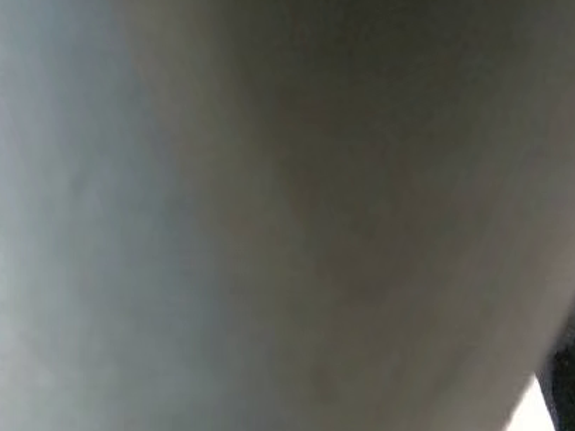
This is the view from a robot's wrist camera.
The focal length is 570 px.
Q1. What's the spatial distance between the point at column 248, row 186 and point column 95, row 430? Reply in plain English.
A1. Somewhere around 29 mm.

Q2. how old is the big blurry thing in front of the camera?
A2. can't tell from a photo

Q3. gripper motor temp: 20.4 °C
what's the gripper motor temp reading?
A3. The gripper motor is reading 20.4 °C.

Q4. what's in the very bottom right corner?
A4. something dark and speckled, not clear what

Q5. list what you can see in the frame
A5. A blurry grey-brown surface fills nearly everything, with a small bright white patch and a dark speckled area also in view.

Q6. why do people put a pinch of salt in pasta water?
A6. It seasons the pasta as it cooks.

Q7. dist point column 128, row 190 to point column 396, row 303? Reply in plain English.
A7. roughly 24 mm

